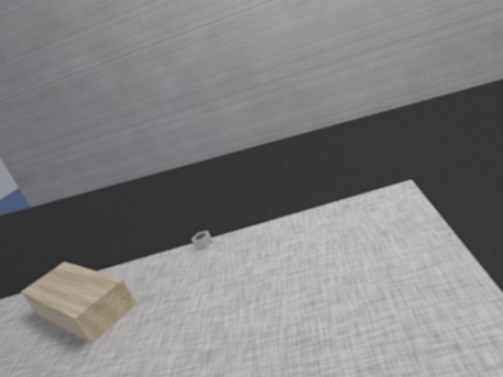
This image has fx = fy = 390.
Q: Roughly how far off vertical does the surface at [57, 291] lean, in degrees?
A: 90
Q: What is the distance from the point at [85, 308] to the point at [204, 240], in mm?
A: 86
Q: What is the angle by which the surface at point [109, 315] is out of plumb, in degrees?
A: 0
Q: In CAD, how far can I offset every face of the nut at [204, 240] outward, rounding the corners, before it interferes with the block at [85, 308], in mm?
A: 55
